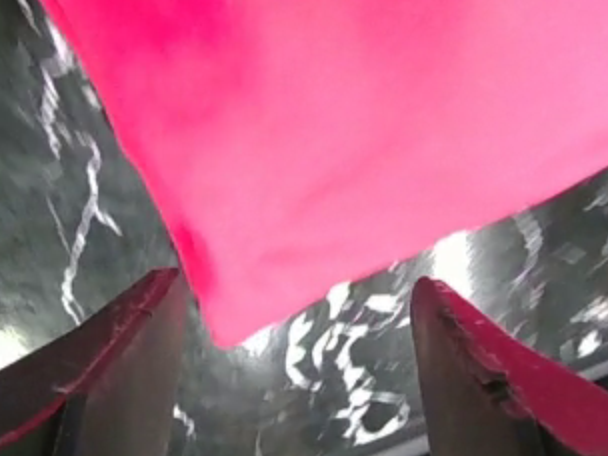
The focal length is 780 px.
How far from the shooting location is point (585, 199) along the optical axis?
0.982ft

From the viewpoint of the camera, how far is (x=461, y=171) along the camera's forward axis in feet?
0.767

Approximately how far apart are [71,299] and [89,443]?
0.523 feet

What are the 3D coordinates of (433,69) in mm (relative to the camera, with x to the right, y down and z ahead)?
(34, -42, 202)

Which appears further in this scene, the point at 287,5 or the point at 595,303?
the point at 595,303

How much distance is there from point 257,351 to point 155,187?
0.101m

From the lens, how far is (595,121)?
24.2cm

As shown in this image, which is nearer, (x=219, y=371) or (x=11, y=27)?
(x=11, y=27)

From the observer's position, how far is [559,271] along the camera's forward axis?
319 mm

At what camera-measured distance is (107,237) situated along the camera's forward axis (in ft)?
0.759

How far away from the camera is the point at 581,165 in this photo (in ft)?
0.840

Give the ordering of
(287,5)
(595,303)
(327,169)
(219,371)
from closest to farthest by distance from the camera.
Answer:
(287,5)
(327,169)
(219,371)
(595,303)

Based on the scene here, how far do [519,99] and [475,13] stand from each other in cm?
3.6

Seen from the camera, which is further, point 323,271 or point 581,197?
point 581,197

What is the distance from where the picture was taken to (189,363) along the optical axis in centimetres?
27.4

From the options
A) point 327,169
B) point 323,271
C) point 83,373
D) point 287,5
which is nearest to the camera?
point 83,373

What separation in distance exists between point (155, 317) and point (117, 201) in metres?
0.111

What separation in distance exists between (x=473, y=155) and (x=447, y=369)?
0.120 m

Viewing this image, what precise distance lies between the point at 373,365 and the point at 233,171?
0.136m

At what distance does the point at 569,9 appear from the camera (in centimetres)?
20.5

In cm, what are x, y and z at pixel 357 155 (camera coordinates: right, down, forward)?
(1.5, -2.0, 21.4)

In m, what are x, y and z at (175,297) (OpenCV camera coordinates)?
(-0.024, 0.013, 0.144)

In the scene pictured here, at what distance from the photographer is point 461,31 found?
0.646 feet
